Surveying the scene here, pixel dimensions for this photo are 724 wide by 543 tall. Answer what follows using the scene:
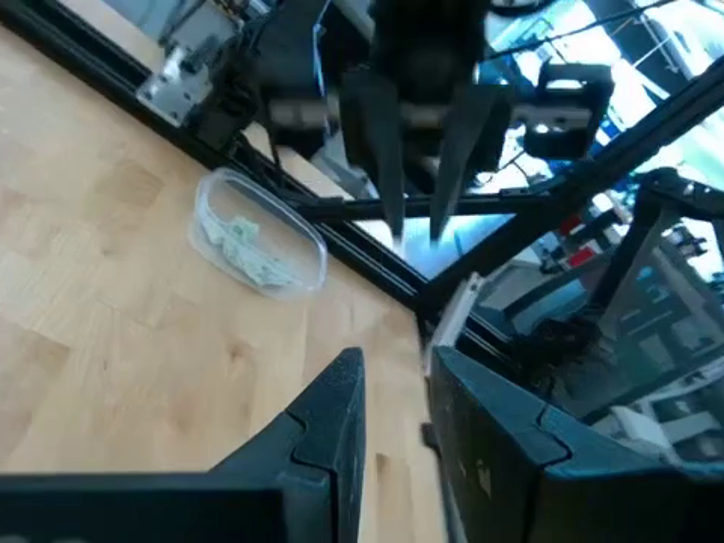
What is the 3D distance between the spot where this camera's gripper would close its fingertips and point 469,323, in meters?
0.684

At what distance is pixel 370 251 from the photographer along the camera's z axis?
677 millimetres

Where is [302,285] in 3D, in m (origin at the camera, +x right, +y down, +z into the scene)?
(-0.067, 0.016, 0.543)

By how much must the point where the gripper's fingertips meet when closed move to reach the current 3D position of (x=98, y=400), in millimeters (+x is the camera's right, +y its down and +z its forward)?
(-177, 63, 198)

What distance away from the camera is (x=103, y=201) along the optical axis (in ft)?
1.341

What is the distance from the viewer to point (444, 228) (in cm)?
23.2

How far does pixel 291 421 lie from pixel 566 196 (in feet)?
1.910

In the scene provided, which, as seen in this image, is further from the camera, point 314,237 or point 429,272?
point 429,272

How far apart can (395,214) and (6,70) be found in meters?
0.404

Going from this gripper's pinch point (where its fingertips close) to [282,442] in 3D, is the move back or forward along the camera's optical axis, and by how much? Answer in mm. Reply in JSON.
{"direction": "back", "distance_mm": 45}

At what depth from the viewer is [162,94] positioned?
52.8 cm

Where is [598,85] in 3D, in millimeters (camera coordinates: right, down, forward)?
(118, -94, 247)

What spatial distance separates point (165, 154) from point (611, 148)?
49.1cm

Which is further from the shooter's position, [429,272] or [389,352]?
[429,272]

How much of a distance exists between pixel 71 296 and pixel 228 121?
27.2 centimetres

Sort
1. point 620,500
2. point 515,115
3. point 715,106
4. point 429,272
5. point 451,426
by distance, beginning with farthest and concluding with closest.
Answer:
point 429,272 > point 715,106 > point 515,115 > point 451,426 > point 620,500

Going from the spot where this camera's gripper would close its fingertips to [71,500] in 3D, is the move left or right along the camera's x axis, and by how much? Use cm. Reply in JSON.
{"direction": "left", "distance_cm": 2.8}

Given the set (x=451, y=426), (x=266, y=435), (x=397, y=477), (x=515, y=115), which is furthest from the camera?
(x=397, y=477)

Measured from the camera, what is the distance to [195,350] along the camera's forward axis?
0.387m

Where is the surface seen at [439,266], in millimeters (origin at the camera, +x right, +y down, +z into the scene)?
(109, -7, 696)

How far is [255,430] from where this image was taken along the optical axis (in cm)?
38.3

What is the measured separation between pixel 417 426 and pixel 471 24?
16.39 inches

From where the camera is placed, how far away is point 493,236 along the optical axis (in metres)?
0.630

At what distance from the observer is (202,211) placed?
47.4 cm

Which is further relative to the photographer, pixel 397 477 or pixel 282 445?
pixel 397 477

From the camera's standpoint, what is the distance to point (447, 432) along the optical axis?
94 millimetres

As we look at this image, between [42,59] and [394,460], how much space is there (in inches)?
20.33
